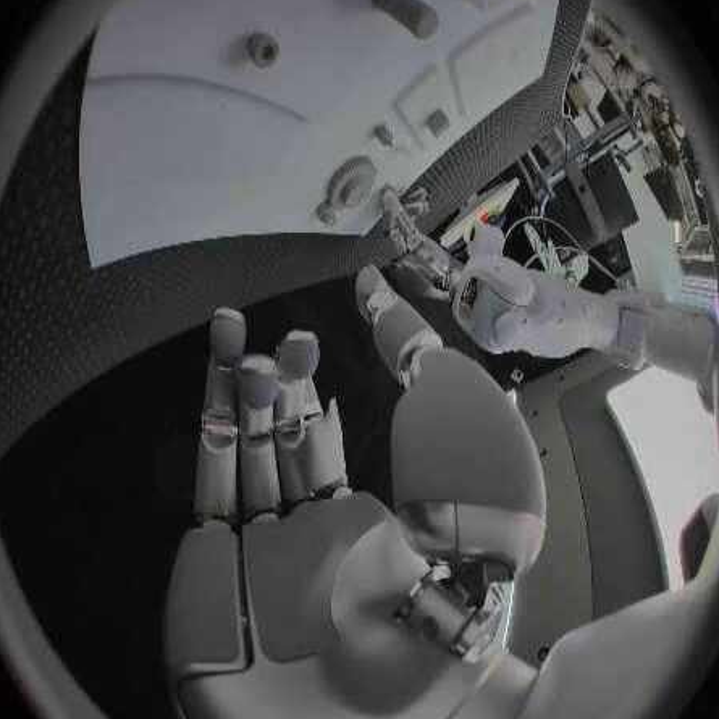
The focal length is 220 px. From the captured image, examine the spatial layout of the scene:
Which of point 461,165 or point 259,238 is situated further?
point 461,165

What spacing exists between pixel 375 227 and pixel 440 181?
0.500 feet

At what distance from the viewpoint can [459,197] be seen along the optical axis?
0.512 meters

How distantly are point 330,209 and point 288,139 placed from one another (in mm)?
99

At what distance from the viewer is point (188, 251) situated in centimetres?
14.5

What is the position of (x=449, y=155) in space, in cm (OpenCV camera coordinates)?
(15.3, -27.4, 28.8)

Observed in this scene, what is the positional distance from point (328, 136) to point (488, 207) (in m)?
1.517

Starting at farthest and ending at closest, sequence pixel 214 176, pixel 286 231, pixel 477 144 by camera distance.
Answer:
pixel 477 144
pixel 286 231
pixel 214 176

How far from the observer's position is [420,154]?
0.241 meters

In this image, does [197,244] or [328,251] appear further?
[328,251]

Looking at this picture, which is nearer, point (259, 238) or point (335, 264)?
point (259, 238)

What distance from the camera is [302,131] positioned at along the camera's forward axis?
0.127 metres

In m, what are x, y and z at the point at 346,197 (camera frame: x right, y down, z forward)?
(-0.013, -0.139, 0.209)

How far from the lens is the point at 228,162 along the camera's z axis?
0.109 m

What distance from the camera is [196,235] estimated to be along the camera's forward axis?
13.7 centimetres

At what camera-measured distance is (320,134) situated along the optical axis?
140 mm

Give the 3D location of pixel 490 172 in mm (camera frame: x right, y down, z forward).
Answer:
(351, -404, 442)

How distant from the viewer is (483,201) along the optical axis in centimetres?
111.2

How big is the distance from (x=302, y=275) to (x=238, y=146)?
0.259 meters

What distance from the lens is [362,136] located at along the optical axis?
0.543ft

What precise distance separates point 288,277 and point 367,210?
0.151m

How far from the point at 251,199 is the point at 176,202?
6.4 centimetres

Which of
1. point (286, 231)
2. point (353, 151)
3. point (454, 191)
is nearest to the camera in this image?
point (353, 151)
